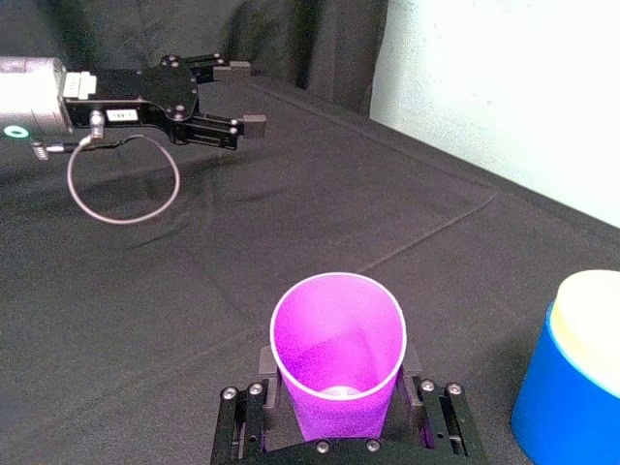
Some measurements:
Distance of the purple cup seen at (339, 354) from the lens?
roughly 19.9 cm
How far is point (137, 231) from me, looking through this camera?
roughly 35.9 cm
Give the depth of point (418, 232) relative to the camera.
roughly 35.9 cm
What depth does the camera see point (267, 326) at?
roughly 26.9 cm
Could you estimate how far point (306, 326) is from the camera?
roughly 18.5 cm
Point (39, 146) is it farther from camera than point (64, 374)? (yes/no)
yes
